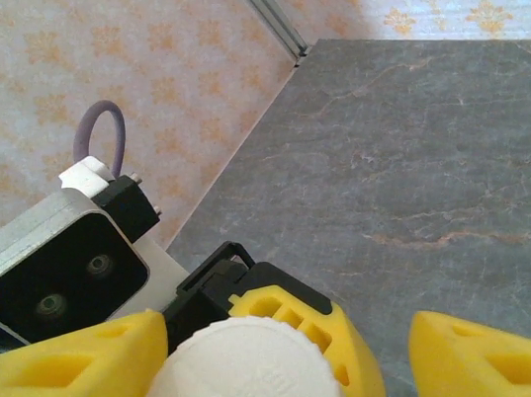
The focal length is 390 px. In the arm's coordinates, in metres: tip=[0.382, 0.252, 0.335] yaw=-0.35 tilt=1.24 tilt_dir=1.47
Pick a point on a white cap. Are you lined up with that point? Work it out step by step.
White cap: at (246, 370)
Going straight down, the gripper lands at: (288, 329)
Gap right in the image ≈ -0.001 m
Gap up in the image ≈ -0.013 m
Image right, in the arm's axes = (cos(yaw), sin(yaw)) = (cos(-0.35), sin(-0.35)) = (0.939, -0.343)
Image up, in the arm's axes = (-sin(yaw), cos(yaw)) = (0.343, 0.939)
Move = gap right × image right + gap up × image up = -0.001 × (0.939, -0.343) + (-0.013) × (0.343, 0.939) = (-0.005, -0.012) m
New position = tip + move = (0.382, 0.252) + (-0.005, -0.012) = (0.377, 0.240) m
Length of the move = √((-0.005)² + (-0.012)²) = 0.013 m
Lined up (within 0.02 m)? 0.013 < 0.02, so yes
